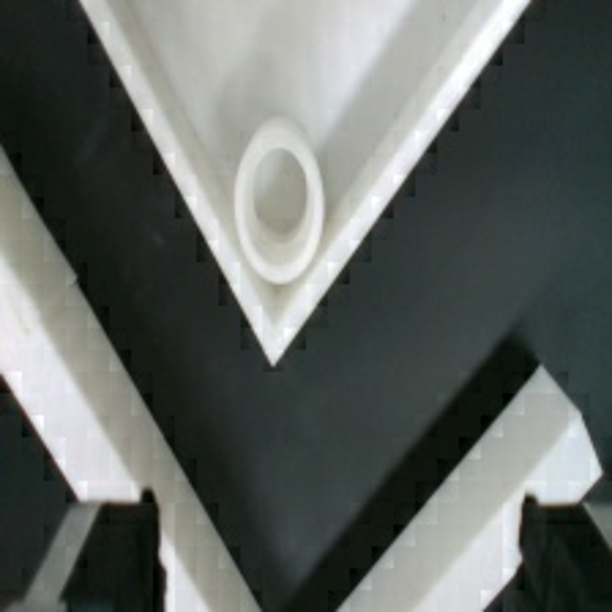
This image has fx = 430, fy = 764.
Out of the spot at column 173, row 433 and the spot at column 28, row 299, the one further from the camera is the spot at column 173, row 433.
The distance between the lens and the spot at column 64, row 61 is 6.7 inches.
The camera depth at the spot at column 509, row 277 is 7.6 inches.
The distance from the spot at column 468, row 392 to the spot at column 64, row 61 is 7.5 inches.
The distance from the camera to the spot at column 225, row 307 is 7.5 inches.
The camera is separated from the spot at column 394, row 285 by 7.5 inches.
The range from the camera to the spot at column 468, row 392 is 7.9 inches.
